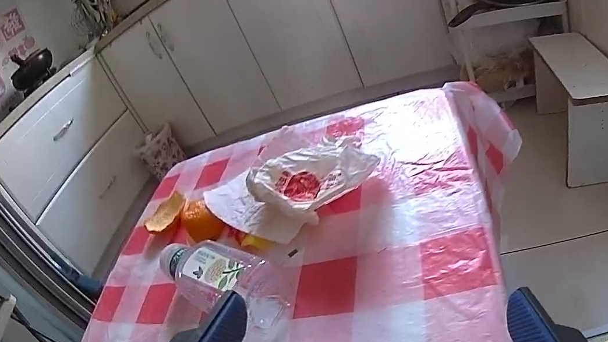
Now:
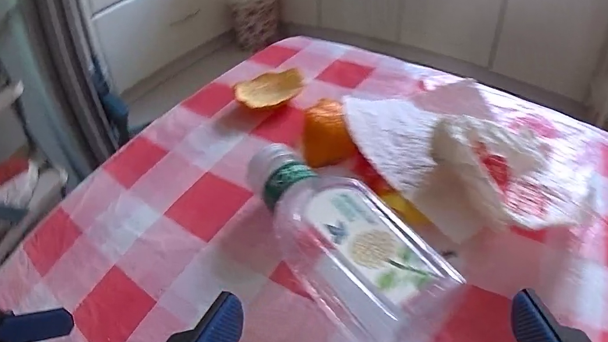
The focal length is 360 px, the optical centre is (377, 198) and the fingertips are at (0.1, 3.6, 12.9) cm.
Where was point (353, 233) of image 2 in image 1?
[206, 268]
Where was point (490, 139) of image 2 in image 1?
[289, 165]
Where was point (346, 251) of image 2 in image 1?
[204, 279]
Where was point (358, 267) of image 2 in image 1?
[209, 284]
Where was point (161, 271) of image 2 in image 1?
out of view
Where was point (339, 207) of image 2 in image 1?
[197, 260]
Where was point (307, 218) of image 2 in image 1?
[183, 274]
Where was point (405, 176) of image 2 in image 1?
[250, 221]
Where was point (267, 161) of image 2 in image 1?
[166, 258]
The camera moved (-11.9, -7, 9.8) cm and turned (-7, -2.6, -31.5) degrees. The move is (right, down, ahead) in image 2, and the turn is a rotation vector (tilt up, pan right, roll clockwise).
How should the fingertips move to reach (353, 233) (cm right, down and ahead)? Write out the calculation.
Same point in image 1: (206, 268)
Lens distortion: too large to triangulate
Depth by eye ~ 17.7 cm
Right of the camera = (x - centre x) * depth / focal length = (353 - 377) * 17.7 / 360 = -1.2 cm
Down from the camera = (y - centre y) * depth / focal length = (233 - 198) * 17.7 / 360 = 1.7 cm
Offset = (right, down, depth) - fingertips = (-1.2, 1.7, 17.7) - (0.1, 3.6, 12.9) = (-1.3, -1.9, 4.8) cm
Between the fingers? no
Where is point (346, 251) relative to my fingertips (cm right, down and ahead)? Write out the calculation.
Same point in image 1: (204, 279)
Lens distortion: too large to triangulate
Depth by eye ~ 16.9 cm
Right of the camera = (x - centre x) * depth / focal length = (346 - 377) * 16.9 / 360 = -1.5 cm
Down from the camera = (y - centre y) * depth / focal length = (251 - 198) * 16.9 / 360 = 2.5 cm
Offset = (right, down, depth) - fingertips = (-1.5, 2.5, 16.9) - (0.1, 3.6, 12.9) = (-1.6, -1.1, 4.0) cm
Between the fingers? no
